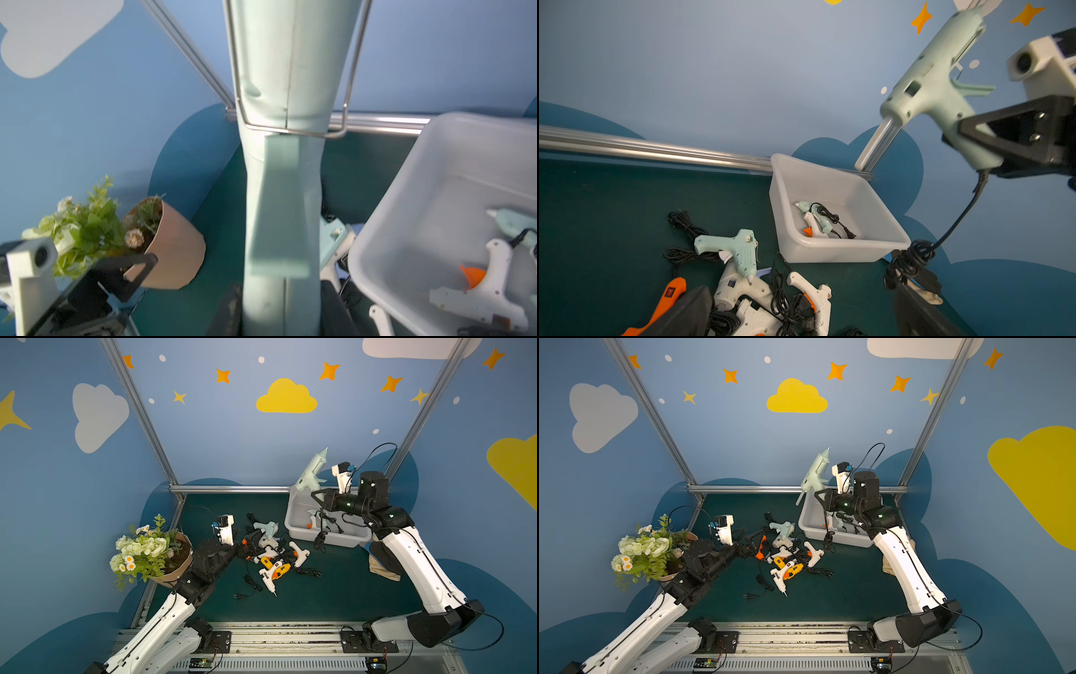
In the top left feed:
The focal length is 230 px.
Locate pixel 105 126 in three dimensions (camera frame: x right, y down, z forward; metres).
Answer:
(-0.451, -0.108, 0.638)

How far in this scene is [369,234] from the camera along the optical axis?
35.5 centimetres

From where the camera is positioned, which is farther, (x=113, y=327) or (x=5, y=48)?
(x=5, y=48)

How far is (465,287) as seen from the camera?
1.151 ft

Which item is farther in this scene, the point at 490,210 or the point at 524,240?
the point at 490,210

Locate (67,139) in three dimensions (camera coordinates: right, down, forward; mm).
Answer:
(-514, -69, 592)

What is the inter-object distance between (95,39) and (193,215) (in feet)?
1.846

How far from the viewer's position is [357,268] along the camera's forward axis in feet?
1.103

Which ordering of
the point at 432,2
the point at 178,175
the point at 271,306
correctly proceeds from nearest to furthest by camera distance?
1. the point at 271,306
2. the point at 432,2
3. the point at 178,175

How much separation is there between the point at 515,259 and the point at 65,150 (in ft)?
3.087

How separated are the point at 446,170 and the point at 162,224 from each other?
2.010 feet

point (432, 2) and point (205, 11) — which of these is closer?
point (432, 2)

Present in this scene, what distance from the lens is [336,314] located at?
0.242 ft

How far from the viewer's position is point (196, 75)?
2.556ft

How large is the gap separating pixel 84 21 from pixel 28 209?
1.488ft

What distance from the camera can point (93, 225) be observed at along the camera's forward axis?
19.23 inches

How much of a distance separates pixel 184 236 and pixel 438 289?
1.803 feet

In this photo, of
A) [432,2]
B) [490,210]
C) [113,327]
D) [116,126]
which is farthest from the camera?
[116,126]

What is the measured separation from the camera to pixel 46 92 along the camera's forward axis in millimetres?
550

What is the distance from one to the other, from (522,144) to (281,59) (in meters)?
0.429

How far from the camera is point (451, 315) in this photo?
343 millimetres

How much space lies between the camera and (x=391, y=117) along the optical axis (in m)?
0.510

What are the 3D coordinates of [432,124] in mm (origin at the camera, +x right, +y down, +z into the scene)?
(281, -69, 393)
